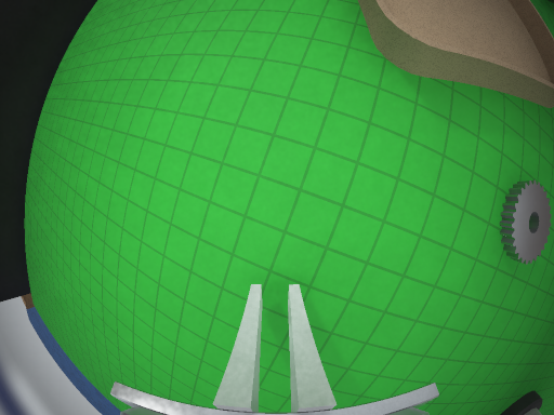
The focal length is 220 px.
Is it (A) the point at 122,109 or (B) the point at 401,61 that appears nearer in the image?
(B) the point at 401,61

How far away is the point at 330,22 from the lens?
9.5 centimetres

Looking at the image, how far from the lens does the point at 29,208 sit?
0.604 ft

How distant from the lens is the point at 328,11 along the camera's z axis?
0.309 ft

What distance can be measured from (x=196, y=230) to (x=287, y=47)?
0.114 m

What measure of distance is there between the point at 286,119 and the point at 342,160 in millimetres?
34

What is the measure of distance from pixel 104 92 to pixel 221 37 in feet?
0.389

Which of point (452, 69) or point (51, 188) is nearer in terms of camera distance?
point (452, 69)

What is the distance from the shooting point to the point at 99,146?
0.437 feet

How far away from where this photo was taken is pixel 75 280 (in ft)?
0.492

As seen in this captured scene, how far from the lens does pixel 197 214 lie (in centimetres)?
11.4

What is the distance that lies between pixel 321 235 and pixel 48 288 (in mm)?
368

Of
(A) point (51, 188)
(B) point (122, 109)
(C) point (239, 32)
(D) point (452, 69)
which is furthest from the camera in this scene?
(A) point (51, 188)

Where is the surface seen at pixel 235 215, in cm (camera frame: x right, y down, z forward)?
(-2.1, 0.4, 10.9)

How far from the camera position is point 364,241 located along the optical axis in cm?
9.6

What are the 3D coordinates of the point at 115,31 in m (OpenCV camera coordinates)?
(-0.171, -0.186, 0.135)

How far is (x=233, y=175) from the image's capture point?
0.109m

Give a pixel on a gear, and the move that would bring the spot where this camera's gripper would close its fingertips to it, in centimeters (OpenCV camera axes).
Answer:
[519,218], offset (13.0, -3.5, -3.3)
